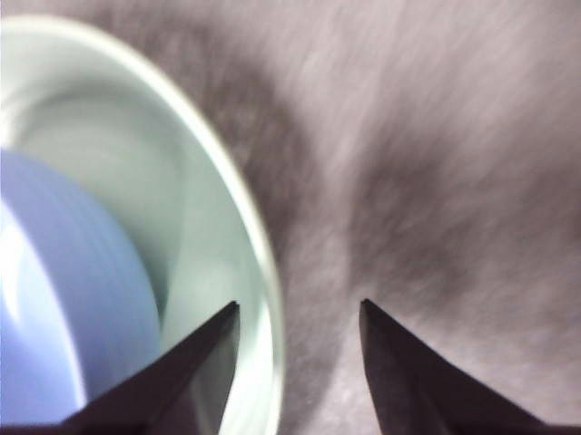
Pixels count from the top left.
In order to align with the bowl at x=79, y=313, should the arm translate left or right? left
